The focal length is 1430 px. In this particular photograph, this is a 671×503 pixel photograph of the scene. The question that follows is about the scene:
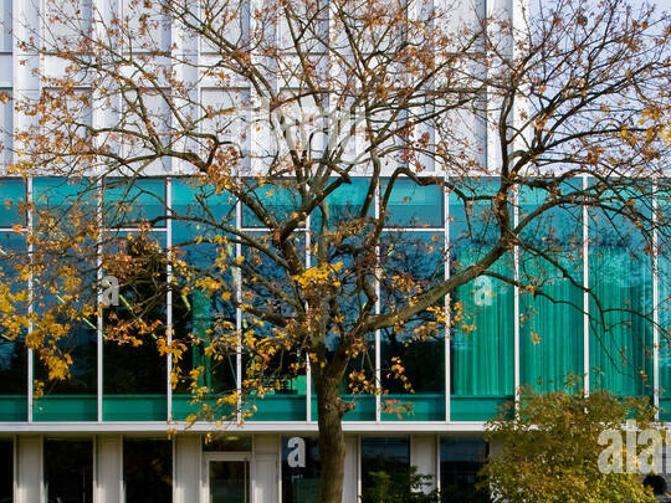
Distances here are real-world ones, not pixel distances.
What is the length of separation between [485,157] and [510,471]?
12.1 metres

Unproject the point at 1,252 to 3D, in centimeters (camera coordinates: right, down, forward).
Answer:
(-451, 2, 1919)

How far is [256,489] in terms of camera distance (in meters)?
29.1

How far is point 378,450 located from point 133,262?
40.5ft

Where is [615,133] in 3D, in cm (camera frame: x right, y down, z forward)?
(339, -143, 1733)

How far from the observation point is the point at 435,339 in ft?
93.2

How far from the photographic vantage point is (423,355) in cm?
2842

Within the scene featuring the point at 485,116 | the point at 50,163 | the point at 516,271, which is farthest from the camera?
the point at 516,271

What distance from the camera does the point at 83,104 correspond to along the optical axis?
1787 cm

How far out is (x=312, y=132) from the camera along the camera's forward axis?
18.1m

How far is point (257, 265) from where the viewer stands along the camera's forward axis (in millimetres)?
20616

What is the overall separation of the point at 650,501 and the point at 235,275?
9651 mm

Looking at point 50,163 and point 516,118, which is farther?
point 516,118

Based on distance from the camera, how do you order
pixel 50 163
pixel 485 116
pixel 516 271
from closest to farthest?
1. pixel 50 163
2. pixel 485 116
3. pixel 516 271

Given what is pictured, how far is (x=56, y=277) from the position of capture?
59.6 ft

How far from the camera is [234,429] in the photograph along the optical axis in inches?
1103

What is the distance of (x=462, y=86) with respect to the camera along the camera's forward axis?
61.6 feet

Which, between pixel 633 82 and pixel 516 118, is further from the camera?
pixel 516 118

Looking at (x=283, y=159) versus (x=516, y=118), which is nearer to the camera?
(x=283, y=159)

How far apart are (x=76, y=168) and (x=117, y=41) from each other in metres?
2.12

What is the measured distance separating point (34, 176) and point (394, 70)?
525 cm

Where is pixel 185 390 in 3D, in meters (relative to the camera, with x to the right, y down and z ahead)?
(-2.95, 2.73, 28.14)

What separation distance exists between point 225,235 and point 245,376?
18.9 feet
